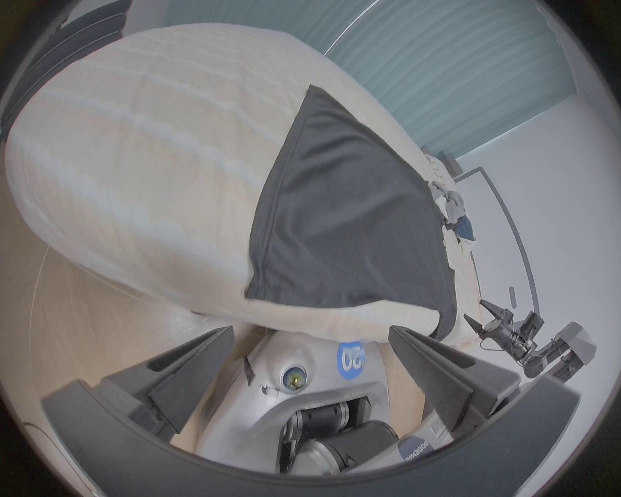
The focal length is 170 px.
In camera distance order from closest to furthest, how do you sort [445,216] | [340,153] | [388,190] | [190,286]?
1. [190,286]
2. [340,153]
3. [388,190]
4. [445,216]

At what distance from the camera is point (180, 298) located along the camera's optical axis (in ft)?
0.427

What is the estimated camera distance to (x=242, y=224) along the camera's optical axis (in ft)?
0.407

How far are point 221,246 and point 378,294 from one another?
0.588 ft

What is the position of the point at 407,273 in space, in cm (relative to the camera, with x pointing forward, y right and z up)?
(24.6, 15.7, -4.1)

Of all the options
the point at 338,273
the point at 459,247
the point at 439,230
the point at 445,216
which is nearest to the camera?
the point at 338,273

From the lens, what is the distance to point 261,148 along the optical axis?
0.512 ft

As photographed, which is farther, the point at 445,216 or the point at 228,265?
the point at 445,216

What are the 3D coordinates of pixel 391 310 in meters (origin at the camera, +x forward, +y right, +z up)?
(0.211, 0.114, -0.086)

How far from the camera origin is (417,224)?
34.0 cm

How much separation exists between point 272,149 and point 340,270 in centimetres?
14.9

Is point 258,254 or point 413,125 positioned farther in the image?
point 413,125

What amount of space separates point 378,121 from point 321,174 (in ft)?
1.907

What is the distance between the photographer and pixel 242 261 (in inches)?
4.73

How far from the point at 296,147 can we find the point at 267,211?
0.104 meters

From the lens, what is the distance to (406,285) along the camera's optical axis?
0.775 ft

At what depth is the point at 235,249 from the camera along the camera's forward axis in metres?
0.118

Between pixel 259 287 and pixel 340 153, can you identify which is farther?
pixel 340 153

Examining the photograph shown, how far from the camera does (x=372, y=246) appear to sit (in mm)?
209

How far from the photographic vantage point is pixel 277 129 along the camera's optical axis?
18.1cm

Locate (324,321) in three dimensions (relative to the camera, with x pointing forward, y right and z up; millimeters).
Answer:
(179, 17, -82)

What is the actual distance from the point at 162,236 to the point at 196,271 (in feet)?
0.114

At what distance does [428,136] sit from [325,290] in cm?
208.1
